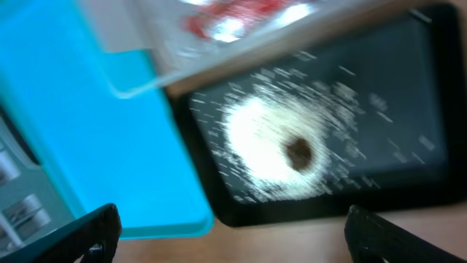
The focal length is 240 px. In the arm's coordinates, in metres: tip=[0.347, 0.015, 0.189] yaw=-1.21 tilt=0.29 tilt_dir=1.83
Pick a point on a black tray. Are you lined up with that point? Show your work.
Black tray: at (428, 185)
Going straight down, the gripper lands at: (281, 98)
Offset right in the image ≈ 0.158 m
Offset up in the image ≈ -0.076 m
Image right, in the arm's axes = (cos(yaw), sin(yaw)) = (cos(-1.21), sin(-1.21)) = (0.353, -0.936)
Image up, in the arm's axes = (-sin(yaw), cos(yaw)) = (0.936, 0.353)
Move = offset right × image right + offset up × image up = 0.158 × (0.353, -0.936) + (-0.076) × (0.936, 0.353) = (-0.015, -0.175) m
Goal = tip + move = (0.347, 0.015) + (-0.015, -0.175) = (0.332, -0.160) m
Distance to move = √((-0.015)² + (-0.175)²) = 0.176 m
Lined up (within 0.02 m)? 0.176 ≥ 0.02, so no
